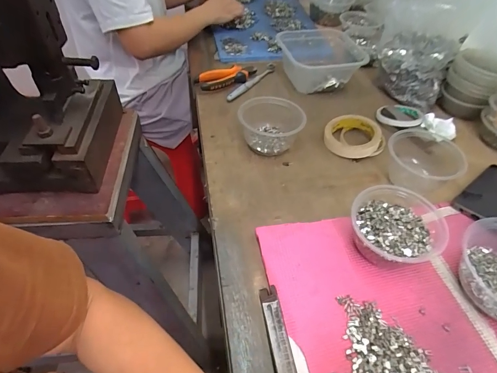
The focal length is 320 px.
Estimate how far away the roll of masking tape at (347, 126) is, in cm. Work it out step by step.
Opposite edges: (323, 137), (383, 137)
Physical size parallel to the image plane ≈ 11.2 cm
Size in the image = 383 − 323 = 60 px
Depth = focal length × physical size ÷ size in the image = 320 × 11.2 ÷ 60 = 59.7 cm
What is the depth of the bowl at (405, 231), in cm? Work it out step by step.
Opposite edges: (351, 225), (448, 226)
Physical size parallel to the image plane ≈ 12.8 cm
Size in the image = √((448 − 351)² + (226 − 225)²) = 97 px
Depth = focal length × physical size ÷ size in the image = 320 × 12.8 ÷ 97 = 42.2 cm
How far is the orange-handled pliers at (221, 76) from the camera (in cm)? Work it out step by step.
Opposite edges: (194, 83), (257, 70)
Physical size parallel to the image plane ≈ 14.5 cm
Size in the image = √((257 − 194)² + (83 − 70)²) = 64 px
Depth = focal length × physical size ÷ size in the image = 320 × 14.5 ÷ 64 = 72.5 cm
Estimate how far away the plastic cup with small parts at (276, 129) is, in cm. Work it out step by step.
Opposite edges: (238, 120), (306, 120)
Physical size parallel to the image plane ≈ 12.3 cm
Size in the image = 306 − 238 = 68 px
Depth = focal length × physical size ÷ size in the image = 320 × 12.3 ÷ 68 = 57.9 cm
